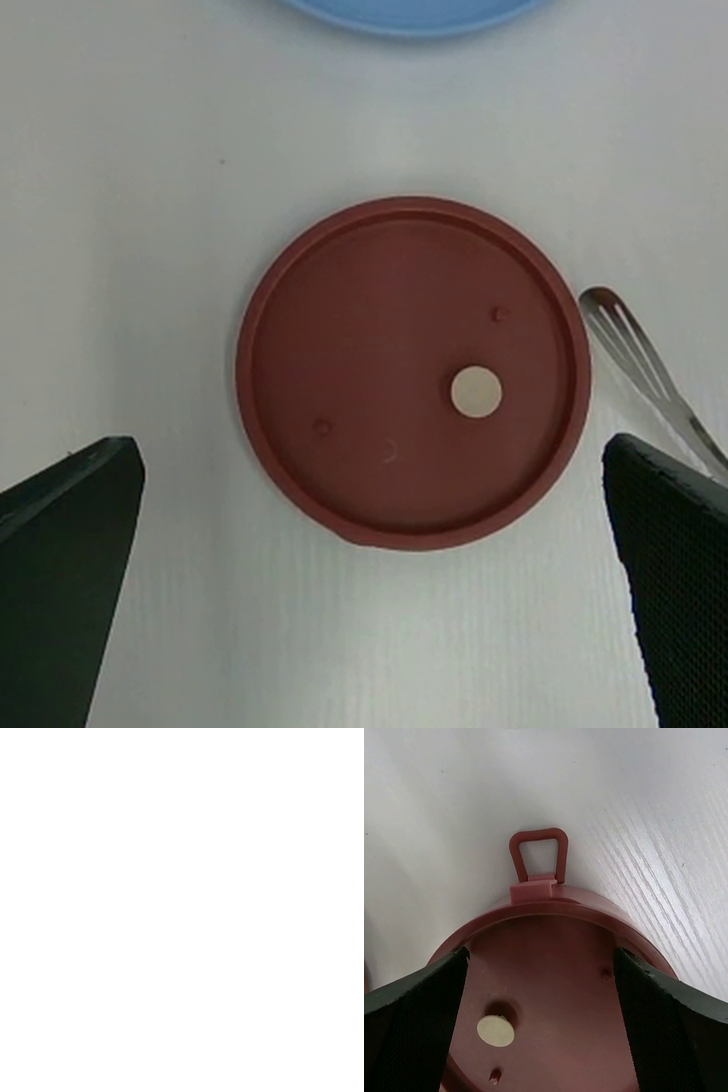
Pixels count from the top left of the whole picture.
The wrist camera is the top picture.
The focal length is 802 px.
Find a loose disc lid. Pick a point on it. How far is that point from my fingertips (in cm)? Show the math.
Where the fingertips would meet: pixel (364, 455), depth ≈ 14.9 cm
Loose disc lid: pixel (411, 372), depth ≈ 33.0 cm
Ahead = object depth − fingertip depth = 33.0 − 14.9 = 18.1 cm
Right of the fingertips ≈ 2.0 cm
Down from the fingertips ≈ -1.1 cm
Total distance = √(ahead² + right² + down²) = √(18.1² + 2.0² + (-1.1)²) = 18.2 cm
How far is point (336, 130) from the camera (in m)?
0.34
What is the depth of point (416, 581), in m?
0.32
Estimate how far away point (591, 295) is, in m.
0.34
